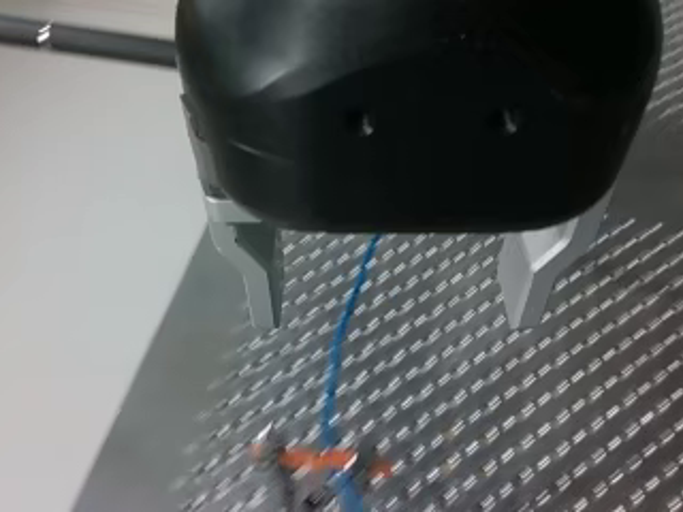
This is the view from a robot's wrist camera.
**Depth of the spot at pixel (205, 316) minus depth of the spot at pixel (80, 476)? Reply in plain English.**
Close to 6.7 cm.

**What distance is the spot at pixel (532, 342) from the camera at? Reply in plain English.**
40.4 cm or so.

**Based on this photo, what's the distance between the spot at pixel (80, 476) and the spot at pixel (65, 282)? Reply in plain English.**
14.5 cm or so.

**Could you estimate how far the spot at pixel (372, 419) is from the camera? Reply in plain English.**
36.9 cm, roughly.

